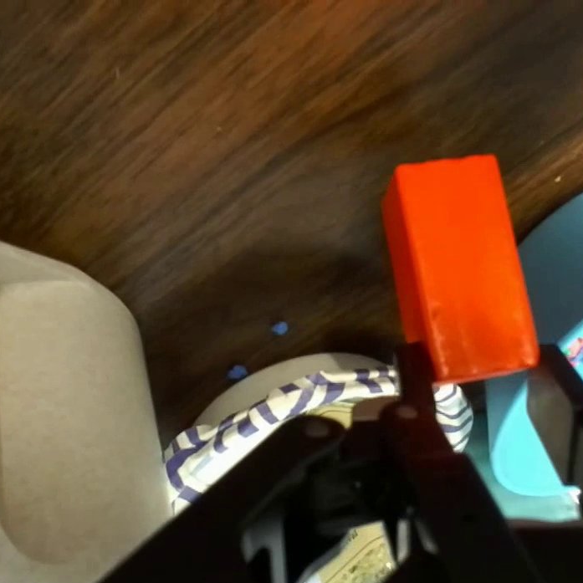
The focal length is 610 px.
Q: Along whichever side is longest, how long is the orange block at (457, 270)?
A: 6.1cm
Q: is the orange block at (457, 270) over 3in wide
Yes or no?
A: No
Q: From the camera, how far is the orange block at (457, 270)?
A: 16.3cm
